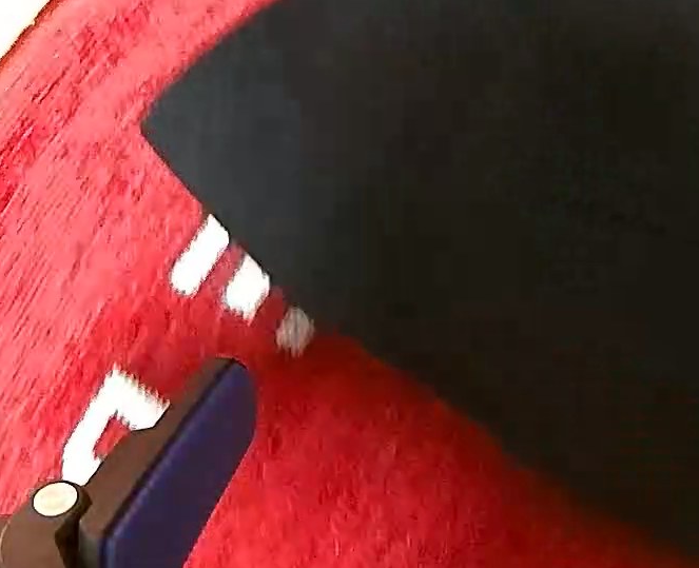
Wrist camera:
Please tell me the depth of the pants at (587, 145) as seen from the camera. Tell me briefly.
Maybe 150 millimeters.

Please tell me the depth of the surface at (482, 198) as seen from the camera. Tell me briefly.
Maybe 147 millimeters.

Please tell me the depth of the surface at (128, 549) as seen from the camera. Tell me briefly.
Maybe 77 millimeters.

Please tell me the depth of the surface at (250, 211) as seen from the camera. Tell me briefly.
Maybe 140 millimeters.

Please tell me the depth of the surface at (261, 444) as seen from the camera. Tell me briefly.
Maybe 138 millimeters.

